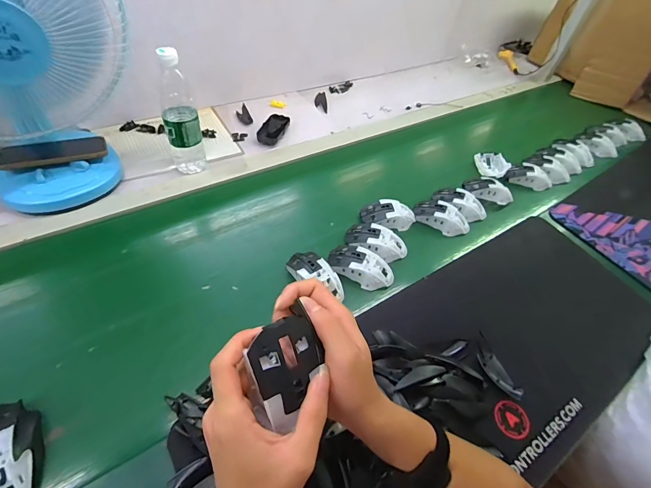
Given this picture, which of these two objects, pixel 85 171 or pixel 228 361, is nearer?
pixel 228 361

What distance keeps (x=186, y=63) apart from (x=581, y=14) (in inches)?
48.96

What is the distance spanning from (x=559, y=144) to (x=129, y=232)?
4.062 feet

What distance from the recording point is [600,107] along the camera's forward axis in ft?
4.305

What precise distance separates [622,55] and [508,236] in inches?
39.05

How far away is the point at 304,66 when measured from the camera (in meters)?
0.997

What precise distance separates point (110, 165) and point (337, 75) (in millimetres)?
733

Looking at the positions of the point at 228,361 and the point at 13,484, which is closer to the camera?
the point at 228,361

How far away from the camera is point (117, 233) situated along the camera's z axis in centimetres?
99.4

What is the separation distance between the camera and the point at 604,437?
554mm

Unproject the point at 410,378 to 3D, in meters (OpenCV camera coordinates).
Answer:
(0.112, 0.177, 0.461)

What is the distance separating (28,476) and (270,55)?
93.1 centimetres

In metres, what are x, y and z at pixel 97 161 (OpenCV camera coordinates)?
(-0.420, -0.153, 0.647)

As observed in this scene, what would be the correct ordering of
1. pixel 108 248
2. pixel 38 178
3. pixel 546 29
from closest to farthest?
pixel 38 178 < pixel 108 248 < pixel 546 29

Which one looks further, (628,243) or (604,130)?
(604,130)

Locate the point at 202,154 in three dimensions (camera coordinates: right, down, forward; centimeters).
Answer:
(-26.1, -18.9, 74.3)

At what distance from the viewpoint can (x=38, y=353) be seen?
0.904 metres

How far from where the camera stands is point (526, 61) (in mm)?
1388

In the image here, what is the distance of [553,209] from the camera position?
31.53 inches

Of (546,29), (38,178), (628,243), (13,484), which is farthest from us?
(546,29)

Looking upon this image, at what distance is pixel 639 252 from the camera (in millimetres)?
753

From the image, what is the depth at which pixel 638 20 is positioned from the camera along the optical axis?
41.67 inches

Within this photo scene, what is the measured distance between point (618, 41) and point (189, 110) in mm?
1340
